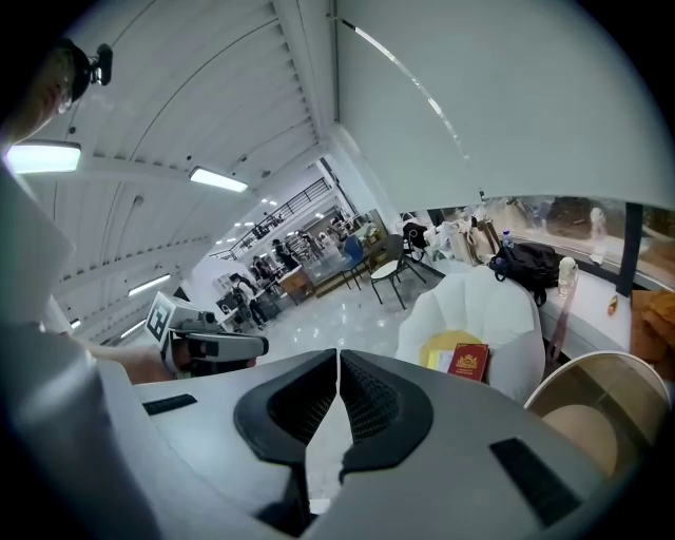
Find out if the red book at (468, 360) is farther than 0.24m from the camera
yes
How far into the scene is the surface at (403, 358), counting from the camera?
about 0.93m
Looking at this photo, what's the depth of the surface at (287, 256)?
about 3.95m
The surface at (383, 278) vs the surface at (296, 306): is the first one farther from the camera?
no
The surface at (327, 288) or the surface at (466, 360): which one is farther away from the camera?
the surface at (327, 288)
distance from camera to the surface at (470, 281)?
about 0.71m
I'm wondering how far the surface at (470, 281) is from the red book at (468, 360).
about 0.40m
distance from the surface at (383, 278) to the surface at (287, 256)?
about 2.99m
